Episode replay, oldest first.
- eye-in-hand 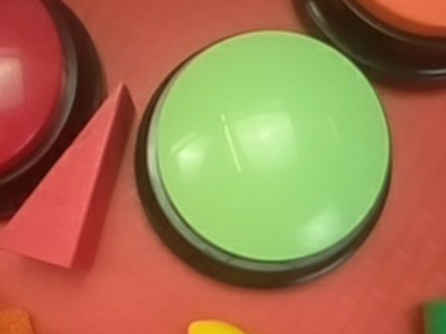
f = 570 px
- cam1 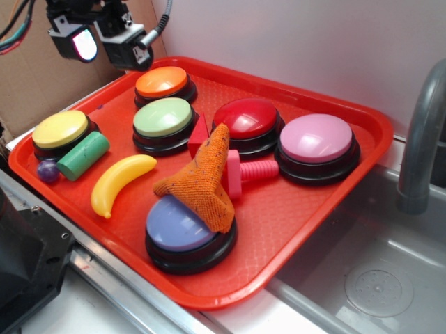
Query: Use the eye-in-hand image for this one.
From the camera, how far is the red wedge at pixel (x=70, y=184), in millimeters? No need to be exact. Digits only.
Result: 179
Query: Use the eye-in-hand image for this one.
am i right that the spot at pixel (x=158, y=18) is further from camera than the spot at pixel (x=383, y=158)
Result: yes
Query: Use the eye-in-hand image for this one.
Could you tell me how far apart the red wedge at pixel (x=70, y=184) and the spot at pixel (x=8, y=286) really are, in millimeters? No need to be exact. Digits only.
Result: 53
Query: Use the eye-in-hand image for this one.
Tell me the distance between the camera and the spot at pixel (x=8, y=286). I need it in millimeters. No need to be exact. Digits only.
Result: 199
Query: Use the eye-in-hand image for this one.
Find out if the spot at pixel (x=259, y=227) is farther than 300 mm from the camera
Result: no
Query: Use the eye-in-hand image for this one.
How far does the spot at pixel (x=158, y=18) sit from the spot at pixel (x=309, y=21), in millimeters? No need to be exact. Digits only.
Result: 56
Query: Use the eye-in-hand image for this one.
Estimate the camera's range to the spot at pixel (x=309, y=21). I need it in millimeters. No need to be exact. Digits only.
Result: 217
